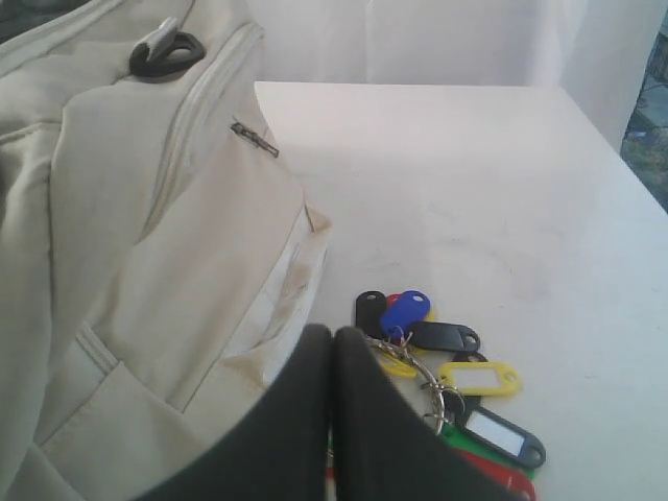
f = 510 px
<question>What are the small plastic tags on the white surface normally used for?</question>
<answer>Labelling keys</answer>
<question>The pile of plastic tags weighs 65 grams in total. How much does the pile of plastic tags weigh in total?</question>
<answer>65 grams</answer>
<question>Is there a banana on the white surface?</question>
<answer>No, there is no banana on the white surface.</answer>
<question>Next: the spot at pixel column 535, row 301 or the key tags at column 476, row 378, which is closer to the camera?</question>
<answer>key tags at column 476, row 378</answer>
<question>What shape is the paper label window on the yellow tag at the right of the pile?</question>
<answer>The label window is roughly rectangular.</answer>
